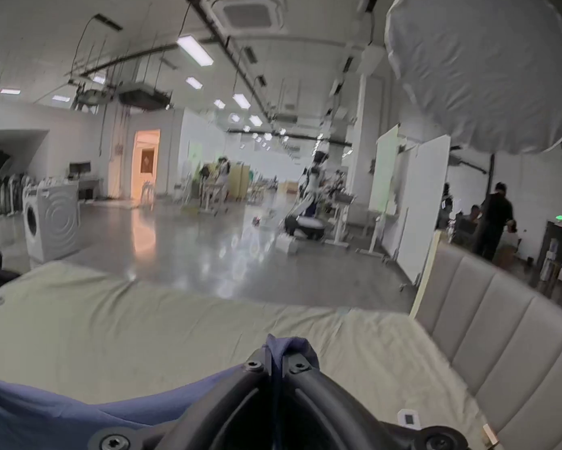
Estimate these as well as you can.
- measured depth of the point at x=324, y=65 (meters): 5.65
- the point at x=311, y=306 distance to camera (meters): 1.82
- the point at x=181, y=75 z-depth (meters): 5.99
- estimated depth of the point at x=196, y=318 (meters): 0.71
- the point at x=396, y=155 distance from viewpoint (meters): 3.36
- direct distance the point at x=181, y=75–the point at x=324, y=65 (meters): 4.39
